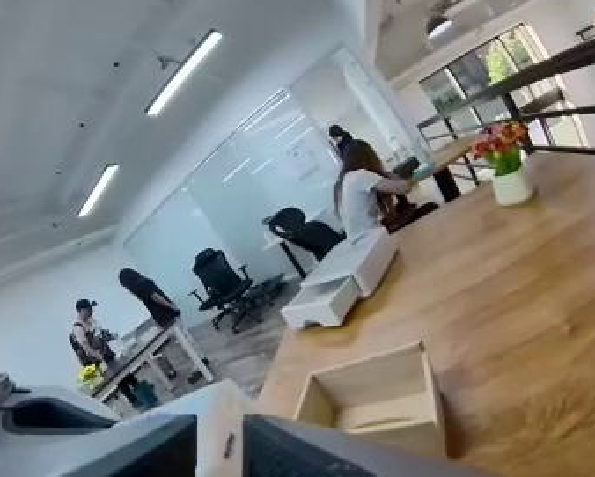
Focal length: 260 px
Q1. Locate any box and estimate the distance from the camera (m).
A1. (x=374, y=391), 0.3 m

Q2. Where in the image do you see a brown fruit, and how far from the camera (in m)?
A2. I don't see any brown fruit in this image.

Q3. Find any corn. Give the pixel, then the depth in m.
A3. I can't find the corn in this picture.

